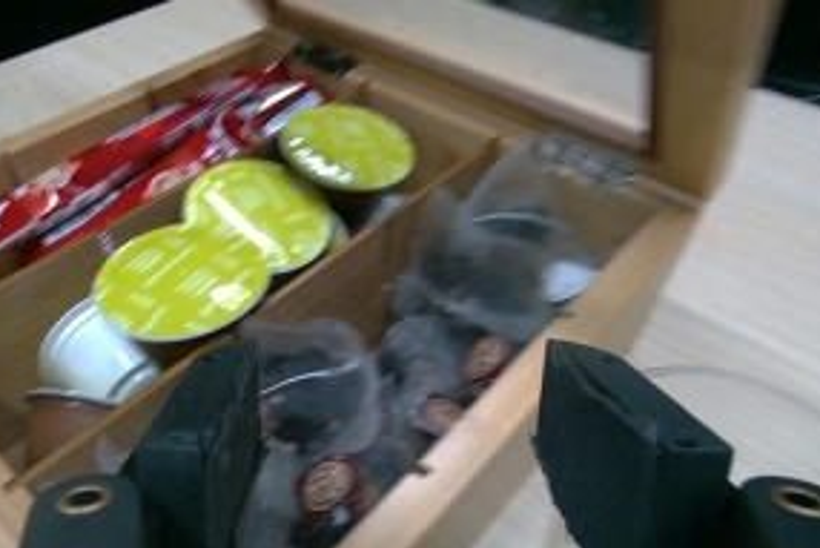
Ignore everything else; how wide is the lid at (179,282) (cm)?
roughly 5.2 cm
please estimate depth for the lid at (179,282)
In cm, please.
About 18.4 cm from the camera.
